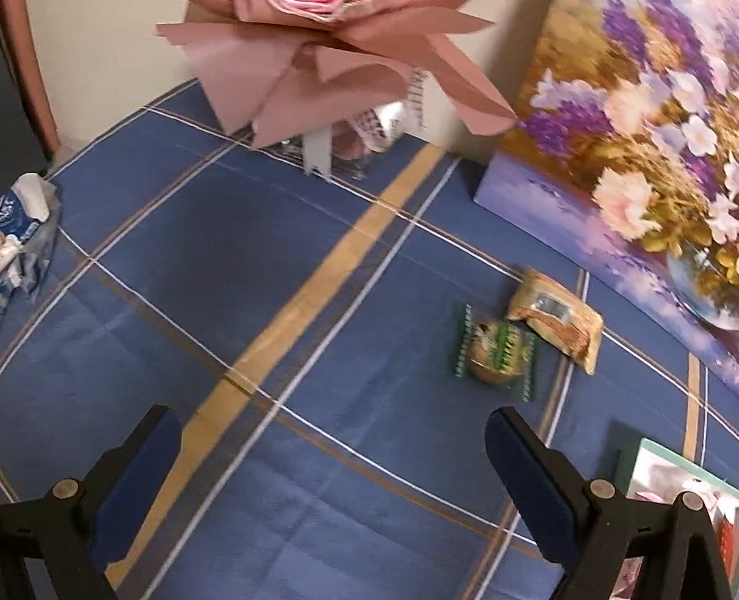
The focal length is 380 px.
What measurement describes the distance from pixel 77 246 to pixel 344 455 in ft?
1.08

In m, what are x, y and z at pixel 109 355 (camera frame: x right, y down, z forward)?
(-0.207, 0.045, 0.245)

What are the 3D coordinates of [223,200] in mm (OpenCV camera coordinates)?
(-147, -102, 352)

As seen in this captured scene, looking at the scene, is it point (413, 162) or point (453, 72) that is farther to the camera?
point (413, 162)

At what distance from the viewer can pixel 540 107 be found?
1.005 ft

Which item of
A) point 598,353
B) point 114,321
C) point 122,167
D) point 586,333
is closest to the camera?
point 114,321

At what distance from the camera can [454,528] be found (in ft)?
0.73

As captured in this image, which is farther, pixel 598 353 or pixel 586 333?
pixel 598 353

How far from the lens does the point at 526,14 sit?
0.29 metres

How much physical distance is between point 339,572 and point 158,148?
0.49 metres

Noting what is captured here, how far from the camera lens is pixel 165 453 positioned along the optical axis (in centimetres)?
8.6

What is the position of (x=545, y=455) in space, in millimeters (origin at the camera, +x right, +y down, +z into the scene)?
(46, 39, 83)

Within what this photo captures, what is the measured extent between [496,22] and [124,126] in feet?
1.66

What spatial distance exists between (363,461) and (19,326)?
0.33m

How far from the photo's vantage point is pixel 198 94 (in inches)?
18.58

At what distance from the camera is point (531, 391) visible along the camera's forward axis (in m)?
0.29

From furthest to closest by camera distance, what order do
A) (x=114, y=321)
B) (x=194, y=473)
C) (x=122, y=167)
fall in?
(x=122, y=167)
(x=114, y=321)
(x=194, y=473)

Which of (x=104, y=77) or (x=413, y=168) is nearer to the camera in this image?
(x=413, y=168)

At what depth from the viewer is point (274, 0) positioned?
0.18 meters

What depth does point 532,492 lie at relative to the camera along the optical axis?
0.263 ft

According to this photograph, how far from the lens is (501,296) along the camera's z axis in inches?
13.40

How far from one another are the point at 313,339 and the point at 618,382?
0.30 metres

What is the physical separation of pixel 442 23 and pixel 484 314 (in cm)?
23.8
